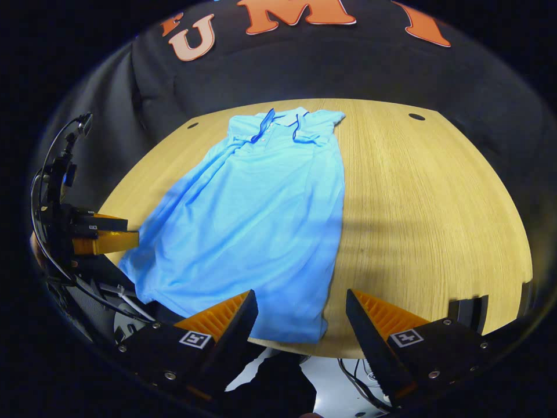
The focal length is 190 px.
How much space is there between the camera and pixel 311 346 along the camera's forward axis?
12.7 cm

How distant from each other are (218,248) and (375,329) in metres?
0.196

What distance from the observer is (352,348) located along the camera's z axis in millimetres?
115

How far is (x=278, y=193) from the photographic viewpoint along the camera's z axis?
26.1cm

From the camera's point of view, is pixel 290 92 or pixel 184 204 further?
pixel 290 92

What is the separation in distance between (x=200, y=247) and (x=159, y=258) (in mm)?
79

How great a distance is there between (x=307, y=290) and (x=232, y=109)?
77.6cm

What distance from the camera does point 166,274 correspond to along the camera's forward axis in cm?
20.4

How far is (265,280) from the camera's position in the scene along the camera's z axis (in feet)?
0.581

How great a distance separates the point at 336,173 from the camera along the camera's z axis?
0.260m

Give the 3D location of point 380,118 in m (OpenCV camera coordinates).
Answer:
(0.255, -0.269, 0.374)

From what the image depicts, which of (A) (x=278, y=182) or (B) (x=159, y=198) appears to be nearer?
(A) (x=278, y=182)

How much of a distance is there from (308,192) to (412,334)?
0.216m

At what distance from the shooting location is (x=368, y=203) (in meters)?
0.217

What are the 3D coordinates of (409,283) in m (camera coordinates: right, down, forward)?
(0.130, 0.085, 0.140)

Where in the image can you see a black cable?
(45, 159)

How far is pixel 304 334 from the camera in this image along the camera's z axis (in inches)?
5.23

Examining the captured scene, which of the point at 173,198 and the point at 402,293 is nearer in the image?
the point at 402,293
